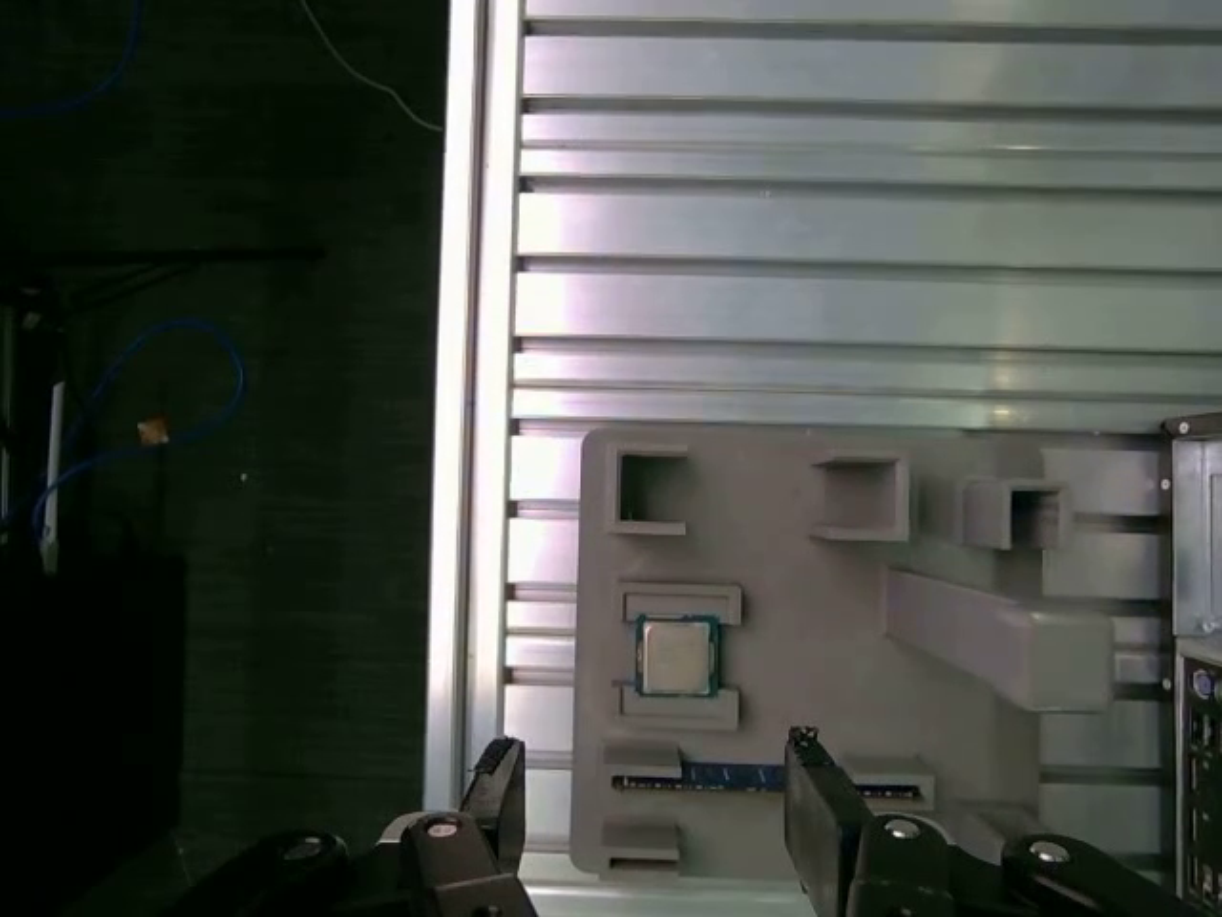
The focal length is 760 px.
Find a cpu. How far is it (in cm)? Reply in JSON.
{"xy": [674, 656], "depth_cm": 34.1}
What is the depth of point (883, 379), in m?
0.364
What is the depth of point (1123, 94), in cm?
36.5
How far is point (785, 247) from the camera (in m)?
0.367
